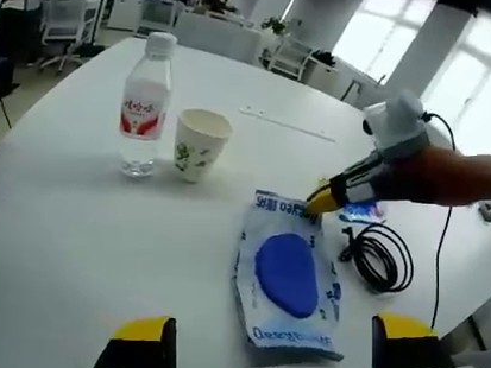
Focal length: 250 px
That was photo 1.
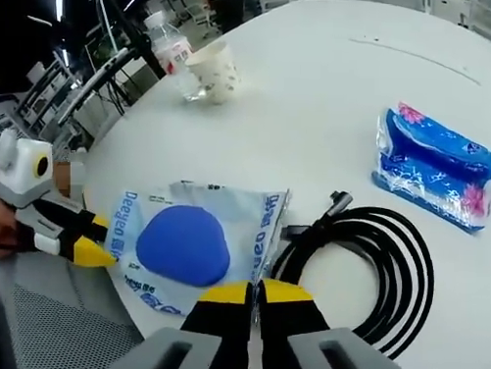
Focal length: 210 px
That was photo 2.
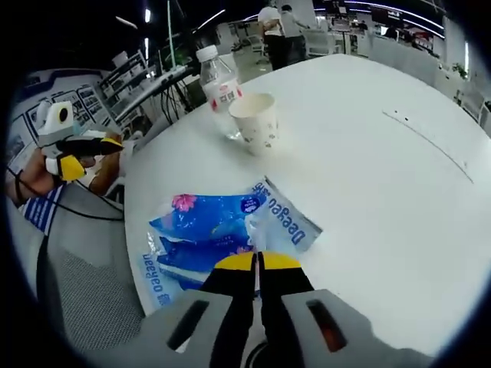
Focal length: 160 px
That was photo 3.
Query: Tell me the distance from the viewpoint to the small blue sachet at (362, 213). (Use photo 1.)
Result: 42.8 cm.
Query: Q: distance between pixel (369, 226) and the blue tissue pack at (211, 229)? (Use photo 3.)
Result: 18.2 cm.
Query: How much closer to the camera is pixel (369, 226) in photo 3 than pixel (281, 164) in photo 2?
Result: 5.8 cm.
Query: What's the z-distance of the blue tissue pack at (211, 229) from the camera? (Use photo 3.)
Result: 17.7 cm.
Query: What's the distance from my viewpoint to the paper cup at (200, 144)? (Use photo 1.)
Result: 29.2 cm.
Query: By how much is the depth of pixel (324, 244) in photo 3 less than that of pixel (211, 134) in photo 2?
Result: 11.9 cm.
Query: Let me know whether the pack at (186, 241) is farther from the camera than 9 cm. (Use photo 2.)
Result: Yes.
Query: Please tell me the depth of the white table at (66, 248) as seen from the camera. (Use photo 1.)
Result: 19.7 cm.
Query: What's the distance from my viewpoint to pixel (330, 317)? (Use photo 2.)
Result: 11.5 cm.
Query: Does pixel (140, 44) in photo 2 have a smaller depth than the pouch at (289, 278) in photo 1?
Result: No.
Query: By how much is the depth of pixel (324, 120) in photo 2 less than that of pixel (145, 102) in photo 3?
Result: 109.4 cm.
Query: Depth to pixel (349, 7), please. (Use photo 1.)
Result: 368.7 cm.
